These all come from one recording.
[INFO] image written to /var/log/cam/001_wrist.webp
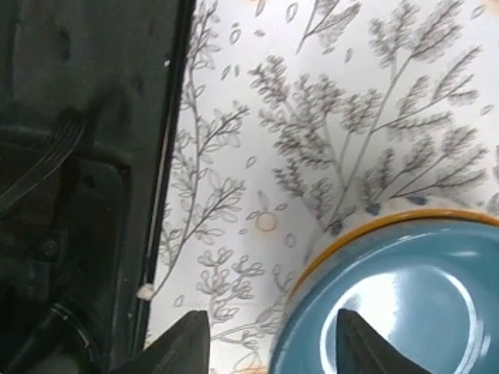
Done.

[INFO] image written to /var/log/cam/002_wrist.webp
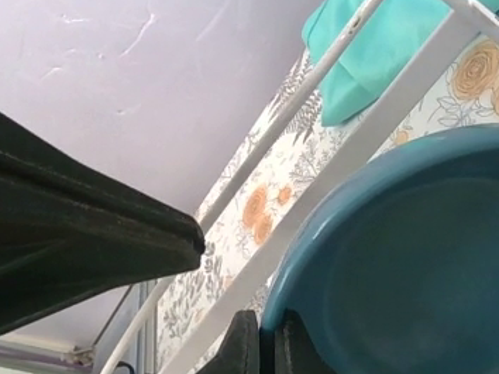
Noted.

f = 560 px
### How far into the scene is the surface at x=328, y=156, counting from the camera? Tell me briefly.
Its depth is about 46 cm.

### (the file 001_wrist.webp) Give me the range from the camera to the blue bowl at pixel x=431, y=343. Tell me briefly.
The depth is 22 cm.

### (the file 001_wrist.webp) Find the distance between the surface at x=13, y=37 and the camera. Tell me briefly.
Close to 23 cm.

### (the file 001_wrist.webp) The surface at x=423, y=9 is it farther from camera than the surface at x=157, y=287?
nope

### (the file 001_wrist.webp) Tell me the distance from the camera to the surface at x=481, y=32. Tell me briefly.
That's 22 cm.

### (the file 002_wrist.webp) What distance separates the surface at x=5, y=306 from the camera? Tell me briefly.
Roughly 17 cm.

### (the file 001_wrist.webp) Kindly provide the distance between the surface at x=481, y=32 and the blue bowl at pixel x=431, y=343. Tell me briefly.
I'd say 12 cm.

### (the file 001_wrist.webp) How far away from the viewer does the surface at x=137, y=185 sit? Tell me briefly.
About 24 cm from the camera.

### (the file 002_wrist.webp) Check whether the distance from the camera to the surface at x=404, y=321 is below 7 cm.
nope

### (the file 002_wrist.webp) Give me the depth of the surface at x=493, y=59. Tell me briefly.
Approximately 33 cm.

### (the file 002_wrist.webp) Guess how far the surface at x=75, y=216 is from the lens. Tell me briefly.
The camera is 15 cm from the surface at x=75, y=216.

